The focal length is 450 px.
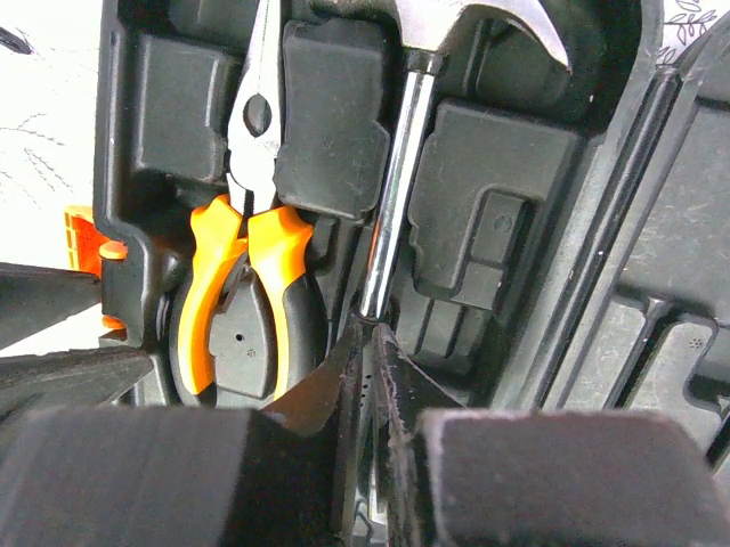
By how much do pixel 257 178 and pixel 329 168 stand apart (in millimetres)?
24

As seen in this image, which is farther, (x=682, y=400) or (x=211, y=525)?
(x=682, y=400)

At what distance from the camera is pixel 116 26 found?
115 millimetres

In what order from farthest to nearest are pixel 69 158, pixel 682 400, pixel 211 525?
1. pixel 69 158
2. pixel 682 400
3. pixel 211 525

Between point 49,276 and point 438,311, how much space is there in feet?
0.457

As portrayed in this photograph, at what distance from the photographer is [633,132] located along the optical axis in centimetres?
11.1

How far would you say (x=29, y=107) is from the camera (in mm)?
162

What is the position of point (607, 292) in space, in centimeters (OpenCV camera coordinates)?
(6.6, 0.4, 12.3)

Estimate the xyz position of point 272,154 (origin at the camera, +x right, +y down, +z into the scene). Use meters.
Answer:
(-0.029, -0.037, 0.131)

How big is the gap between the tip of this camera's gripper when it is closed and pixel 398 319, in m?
0.013

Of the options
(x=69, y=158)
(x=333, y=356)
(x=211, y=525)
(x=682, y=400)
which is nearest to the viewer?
(x=211, y=525)

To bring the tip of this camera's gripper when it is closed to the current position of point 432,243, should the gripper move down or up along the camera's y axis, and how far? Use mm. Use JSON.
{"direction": "up", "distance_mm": 29}

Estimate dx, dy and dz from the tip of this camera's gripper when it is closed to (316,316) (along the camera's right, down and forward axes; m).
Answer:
(-0.017, -0.006, 0.001)

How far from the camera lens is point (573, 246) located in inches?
4.77

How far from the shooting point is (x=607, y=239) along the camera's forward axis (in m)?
0.116

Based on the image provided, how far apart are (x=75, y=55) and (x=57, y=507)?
174 mm

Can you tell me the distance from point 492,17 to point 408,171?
1.71 inches

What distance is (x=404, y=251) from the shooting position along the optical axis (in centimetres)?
14.4

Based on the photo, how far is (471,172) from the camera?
0.395ft

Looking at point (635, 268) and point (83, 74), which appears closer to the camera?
point (635, 268)

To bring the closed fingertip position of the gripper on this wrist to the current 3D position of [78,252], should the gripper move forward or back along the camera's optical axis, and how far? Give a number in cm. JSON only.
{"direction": "forward", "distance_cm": 2.9}

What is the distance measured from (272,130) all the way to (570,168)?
83 mm

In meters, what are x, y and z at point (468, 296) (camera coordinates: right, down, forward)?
(0.030, 0.005, 0.135)

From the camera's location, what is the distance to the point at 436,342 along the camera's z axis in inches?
6.17

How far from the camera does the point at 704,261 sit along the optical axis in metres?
0.125

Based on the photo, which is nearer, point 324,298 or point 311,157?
point 311,157

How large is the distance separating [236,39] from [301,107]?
32 mm
